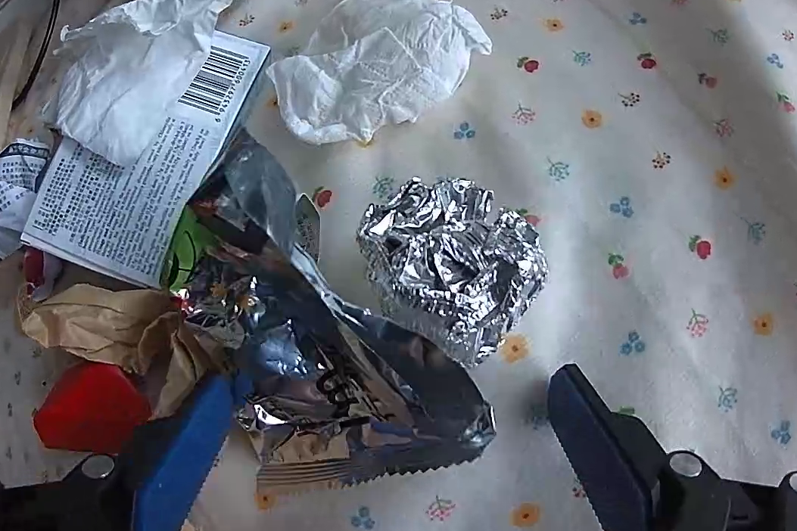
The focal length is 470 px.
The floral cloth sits 13cm from the camera.
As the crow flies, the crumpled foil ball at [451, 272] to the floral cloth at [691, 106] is 11cm.
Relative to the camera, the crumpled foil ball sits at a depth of 10cm.
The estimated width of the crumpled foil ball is 4cm.
